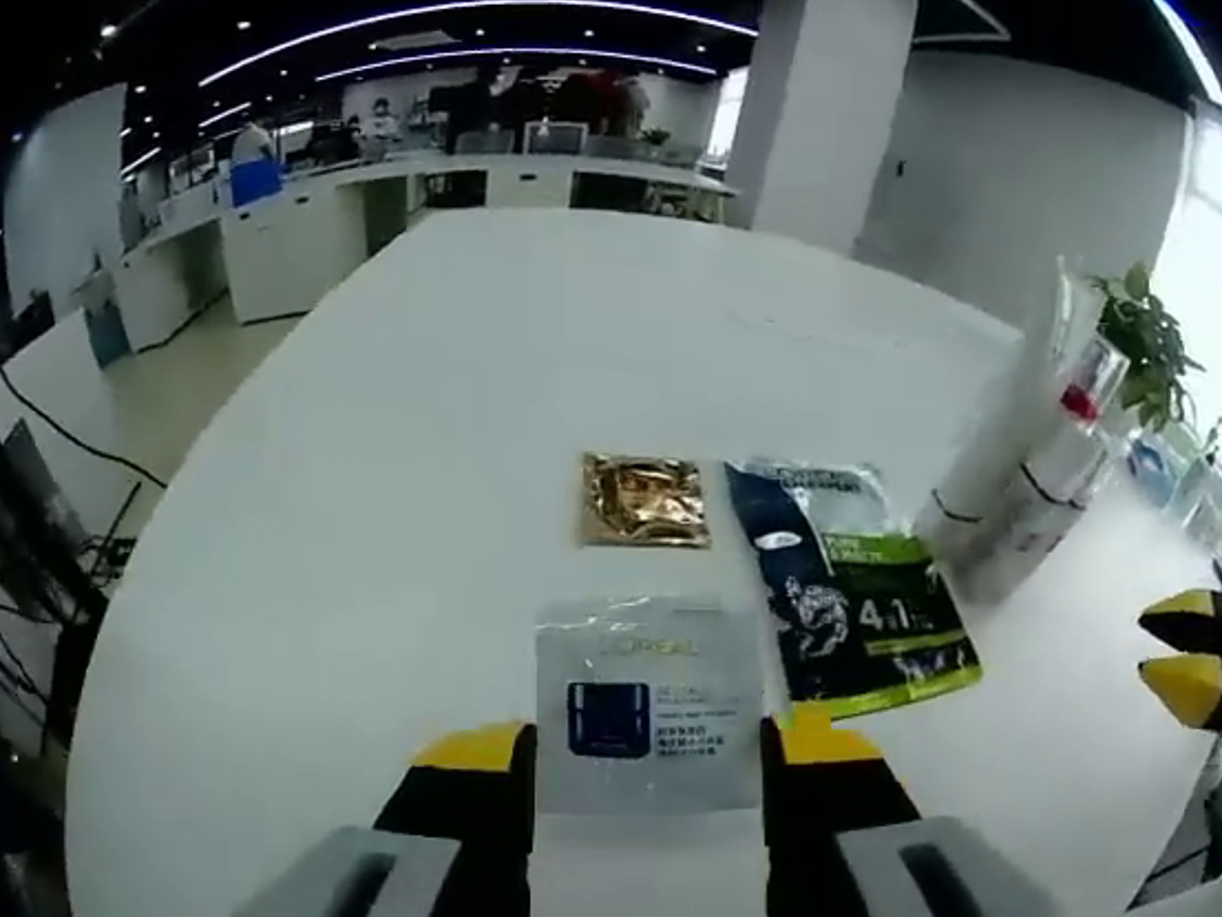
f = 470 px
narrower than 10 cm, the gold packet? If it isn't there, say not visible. Yes
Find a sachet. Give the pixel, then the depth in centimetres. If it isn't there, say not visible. (646,703), 10.9 cm
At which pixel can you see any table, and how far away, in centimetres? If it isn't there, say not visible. (354,504), 20.7 cm
